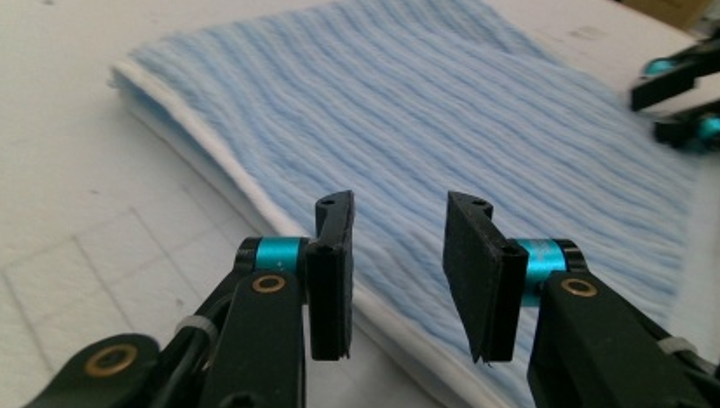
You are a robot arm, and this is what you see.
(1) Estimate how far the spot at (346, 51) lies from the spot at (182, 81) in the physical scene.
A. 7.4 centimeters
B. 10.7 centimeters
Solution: B. 10.7 centimeters
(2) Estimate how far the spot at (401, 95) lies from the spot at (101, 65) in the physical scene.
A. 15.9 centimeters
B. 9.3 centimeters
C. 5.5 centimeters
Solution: A. 15.9 centimeters
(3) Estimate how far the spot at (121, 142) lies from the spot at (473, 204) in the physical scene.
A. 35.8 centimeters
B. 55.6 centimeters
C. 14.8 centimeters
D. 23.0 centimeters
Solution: C. 14.8 centimeters
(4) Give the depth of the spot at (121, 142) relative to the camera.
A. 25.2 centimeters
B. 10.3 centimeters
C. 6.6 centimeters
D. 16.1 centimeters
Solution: D. 16.1 centimeters
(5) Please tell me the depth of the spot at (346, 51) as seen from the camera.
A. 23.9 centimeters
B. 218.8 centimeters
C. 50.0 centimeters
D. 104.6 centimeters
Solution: A. 23.9 centimeters
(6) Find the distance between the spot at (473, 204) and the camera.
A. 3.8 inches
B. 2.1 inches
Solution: A. 3.8 inches
